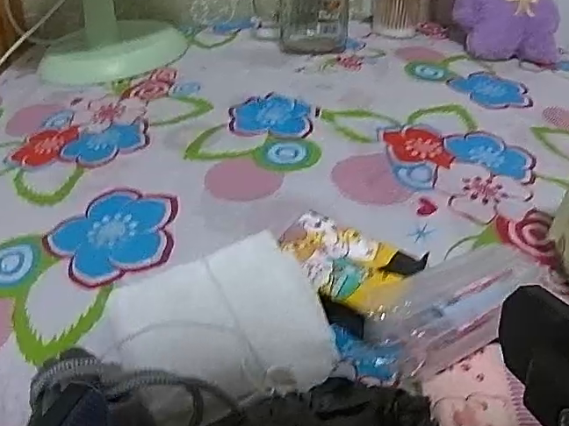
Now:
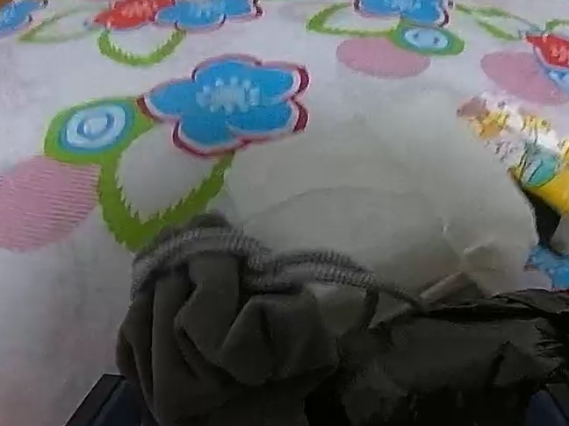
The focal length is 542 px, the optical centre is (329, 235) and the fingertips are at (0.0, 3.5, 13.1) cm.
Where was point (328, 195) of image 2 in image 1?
[168, 327]
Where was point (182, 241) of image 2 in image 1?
[57, 368]
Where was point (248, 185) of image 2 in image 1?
[117, 316]
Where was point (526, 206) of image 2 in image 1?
[322, 324]
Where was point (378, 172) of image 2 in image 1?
[206, 306]
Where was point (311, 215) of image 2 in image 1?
[156, 342]
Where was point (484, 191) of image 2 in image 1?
[286, 317]
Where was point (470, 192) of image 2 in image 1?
[275, 318]
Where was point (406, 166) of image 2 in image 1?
[227, 300]
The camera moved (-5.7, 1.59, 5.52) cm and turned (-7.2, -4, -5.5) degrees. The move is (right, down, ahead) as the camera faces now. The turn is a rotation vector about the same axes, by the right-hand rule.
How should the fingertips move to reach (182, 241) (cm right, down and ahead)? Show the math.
Same point in image 1: (57, 368)
Lens distortion: too large to triangulate
Depth by eye: about 14.0 cm
Right of the camera = (x - centre x) * depth / focal length = (182 - 329) * 14.0 / 542 = -3.8 cm
Down from the camera = (y - centre y) * depth / focal length = (241 - 235) * 14.0 / 542 = 0.2 cm
Offset = (right, down, depth) - fingertips = (-3.8, 0.2, 14.0) - (0.0, 3.5, 13.1) = (-3.8, -3.3, 0.9) cm
Between the fingers? no
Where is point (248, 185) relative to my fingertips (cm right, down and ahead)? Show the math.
Same point in image 1: (117, 316)
Lens distortion: too large to triangulate
Depth by eye: about 18.6 cm
Right of the camera = (x - centre x) * depth / focal length = (248 - 329) * 18.6 / 542 = -2.8 cm
Down from the camera = (y - centre y) * depth / focal length = (185 - 235) * 18.6 / 542 = -1.7 cm
Offset = (right, down, depth) - fingertips = (-2.8, -1.7, 18.6) - (0.0, 3.5, 13.1) = (-2.8, -5.2, 5.5) cm
Between the fingers? no
